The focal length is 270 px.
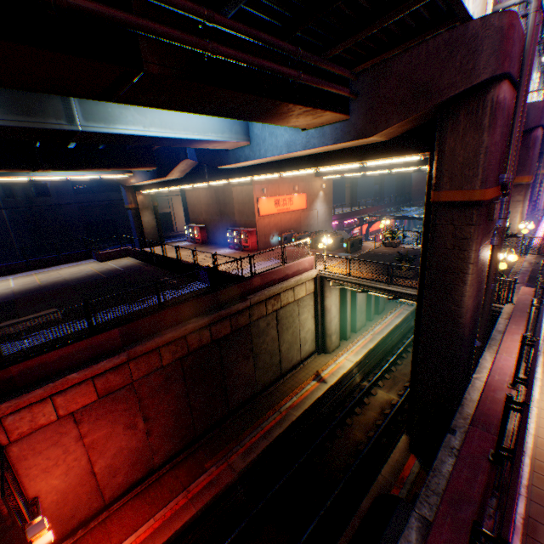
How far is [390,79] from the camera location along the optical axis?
27.7 feet

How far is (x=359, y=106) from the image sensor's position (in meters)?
9.33

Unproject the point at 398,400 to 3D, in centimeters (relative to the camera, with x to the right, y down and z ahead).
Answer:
(769, 784, 1656)

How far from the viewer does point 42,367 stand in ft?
28.8

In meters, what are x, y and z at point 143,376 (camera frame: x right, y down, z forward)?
(-5.20, 4.20, 10.98)

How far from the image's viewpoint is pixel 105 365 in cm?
974

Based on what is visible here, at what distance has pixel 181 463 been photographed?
12.5 metres

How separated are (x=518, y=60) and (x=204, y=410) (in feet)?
57.3

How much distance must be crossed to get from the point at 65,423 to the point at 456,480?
11.4 m

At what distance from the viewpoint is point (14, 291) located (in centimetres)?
1897

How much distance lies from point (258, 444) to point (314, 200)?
78.4ft

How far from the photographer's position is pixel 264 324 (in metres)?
15.5

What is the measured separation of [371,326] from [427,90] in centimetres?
1822

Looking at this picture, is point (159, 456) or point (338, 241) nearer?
point (159, 456)

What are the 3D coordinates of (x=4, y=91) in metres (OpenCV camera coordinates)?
(-7.34, -4.96, 7.47)

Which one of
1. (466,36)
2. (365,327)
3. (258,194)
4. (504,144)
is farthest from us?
(258,194)

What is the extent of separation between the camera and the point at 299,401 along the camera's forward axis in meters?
15.5

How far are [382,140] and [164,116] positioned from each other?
329 inches

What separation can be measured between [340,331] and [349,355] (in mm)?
2199

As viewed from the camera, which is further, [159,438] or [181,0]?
[159,438]

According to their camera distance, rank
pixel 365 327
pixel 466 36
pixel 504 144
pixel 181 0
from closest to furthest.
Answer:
pixel 181 0
pixel 466 36
pixel 504 144
pixel 365 327

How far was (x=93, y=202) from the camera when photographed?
36344 millimetres

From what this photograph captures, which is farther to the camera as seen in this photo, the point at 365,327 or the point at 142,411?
the point at 365,327
